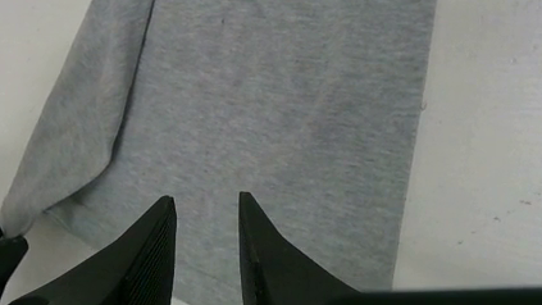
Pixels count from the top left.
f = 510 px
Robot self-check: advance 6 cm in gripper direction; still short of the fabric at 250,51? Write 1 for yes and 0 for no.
1

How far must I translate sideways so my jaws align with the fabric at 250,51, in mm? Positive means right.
21

